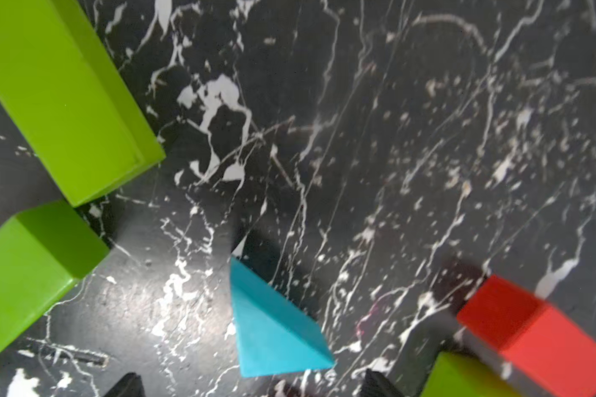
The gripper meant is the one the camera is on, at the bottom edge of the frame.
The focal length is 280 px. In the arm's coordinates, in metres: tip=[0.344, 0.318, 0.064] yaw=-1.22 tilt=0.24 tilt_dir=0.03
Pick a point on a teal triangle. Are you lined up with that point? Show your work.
Teal triangle: pixel (280, 339)
Where the gripper would land: (255, 348)
Offset right in the picture ≈ 0.009 m
Offset up in the picture ≈ 0.004 m
Picture right, in the arm's axes = (cos(yaw), sin(yaw)) = (cos(-1.22), sin(-1.22)) = (0.344, -0.939)
Picture up, in the arm's axes = (-sin(yaw), cos(yaw)) = (0.939, 0.344)
Move = offset right × picture right + offset up × picture up = 0.009 × (0.344, -0.939) + 0.004 × (0.939, 0.344) = (0.007, -0.007) m
Target = tip + move = (0.344, 0.318) + (0.007, -0.007) = (0.351, 0.311) m
Length of the move = √(0.007² + (-0.007)²) = 0.010 m
Lined up (within 0.02 m)? 0.010 < 0.02, so yes
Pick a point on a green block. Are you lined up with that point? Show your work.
Green block: pixel (45, 249)
Where the gripper would land: (255, 348)
Offset right in the picture ≈ -0.074 m
Offset up in the picture ≈ 0.040 m
Picture right, in the arm's axes = (cos(yaw), sin(yaw)) = (cos(-1.22), sin(-1.22)) = (0.344, -0.939)
Picture up, in the arm's axes = (-sin(yaw), cos(yaw)) = (0.939, 0.344)
Move = offset right × picture right + offset up × picture up = -0.074 × (0.344, -0.939) + 0.040 × (0.939, 0.344) = (0.012, 0.083) m
Target = tip + move = (0.344, 0.318) + (0.012, 0.083) = (0.356, 0.401) m
Length of the move = √(0.012² + 0.083²) = 0.084 m
Lined up (within 0.02 m)? 0.084 ≥ 0.02, so no
